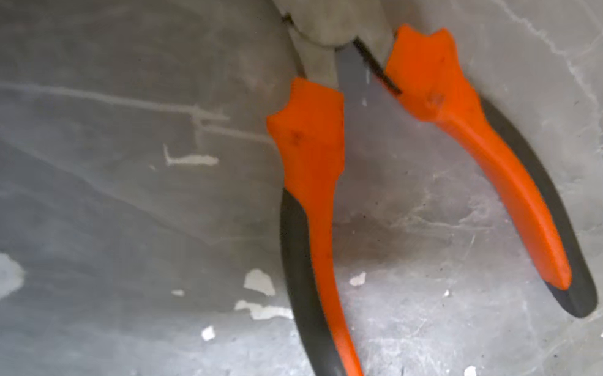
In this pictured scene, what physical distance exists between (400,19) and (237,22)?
0.045 meters

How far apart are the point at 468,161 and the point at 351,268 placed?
5.0 centimetres

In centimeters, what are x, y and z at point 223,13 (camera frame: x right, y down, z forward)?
(-1.9, -4.3, 12.0)

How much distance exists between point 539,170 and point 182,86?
0.350 ft

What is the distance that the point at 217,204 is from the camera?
126 mm

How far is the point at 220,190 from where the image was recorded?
12.6 cm

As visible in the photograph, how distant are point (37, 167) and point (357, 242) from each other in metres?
0.087

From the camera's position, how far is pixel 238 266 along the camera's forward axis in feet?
0.422

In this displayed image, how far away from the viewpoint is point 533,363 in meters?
0.135

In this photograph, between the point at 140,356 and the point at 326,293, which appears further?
the point at 140,356

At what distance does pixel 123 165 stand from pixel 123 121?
0.011 m

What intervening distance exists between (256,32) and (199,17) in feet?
0.047

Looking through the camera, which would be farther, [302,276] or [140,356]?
[140,356]

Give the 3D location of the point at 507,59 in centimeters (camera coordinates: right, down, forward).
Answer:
(6.5, -3.8, 12.1)

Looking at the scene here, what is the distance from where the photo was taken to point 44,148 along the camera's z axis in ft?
0.407

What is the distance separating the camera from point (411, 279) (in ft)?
0.427

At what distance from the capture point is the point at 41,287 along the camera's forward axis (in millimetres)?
129

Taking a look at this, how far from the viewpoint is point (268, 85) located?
0.122 meters

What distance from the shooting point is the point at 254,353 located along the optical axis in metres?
0.132

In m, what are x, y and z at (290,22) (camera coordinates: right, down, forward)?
(-0.001, -0.039, 0.112)
